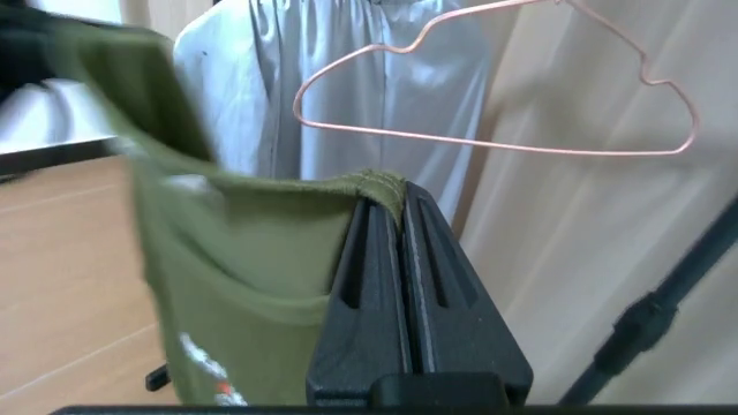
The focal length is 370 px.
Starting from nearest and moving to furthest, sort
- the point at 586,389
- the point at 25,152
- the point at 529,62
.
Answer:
the point at 586,389 < the point at 529,62 < the point at 25,152

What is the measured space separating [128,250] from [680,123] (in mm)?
1448

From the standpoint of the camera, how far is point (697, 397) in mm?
548

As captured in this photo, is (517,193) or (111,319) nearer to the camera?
(517,193)

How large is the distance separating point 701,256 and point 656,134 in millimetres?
248

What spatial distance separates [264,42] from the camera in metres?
0.39

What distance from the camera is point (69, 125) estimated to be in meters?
1.58

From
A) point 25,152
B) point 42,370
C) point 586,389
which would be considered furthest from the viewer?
point 25,152

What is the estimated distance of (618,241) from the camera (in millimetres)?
534

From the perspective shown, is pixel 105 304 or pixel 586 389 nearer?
pixel 586 389

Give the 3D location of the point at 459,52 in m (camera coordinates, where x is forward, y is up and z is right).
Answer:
(0.562, 0.237, 0.137)

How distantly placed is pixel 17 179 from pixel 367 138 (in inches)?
64.89

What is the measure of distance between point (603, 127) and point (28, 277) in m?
1.51

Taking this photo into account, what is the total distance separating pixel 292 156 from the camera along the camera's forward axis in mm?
500

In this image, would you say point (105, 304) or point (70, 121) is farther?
point (70, 121)

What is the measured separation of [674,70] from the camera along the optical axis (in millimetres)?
436

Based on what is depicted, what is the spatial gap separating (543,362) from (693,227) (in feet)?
1.10

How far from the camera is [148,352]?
3.207 feet

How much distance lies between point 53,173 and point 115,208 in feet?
1.28

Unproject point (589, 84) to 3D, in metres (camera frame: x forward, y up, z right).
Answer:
(0.488, 0.165, 0.290)

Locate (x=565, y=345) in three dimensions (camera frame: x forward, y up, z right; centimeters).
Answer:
(63.9, -23.1, 33.7)

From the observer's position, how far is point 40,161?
1552 millimetres

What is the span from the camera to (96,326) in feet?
3.33
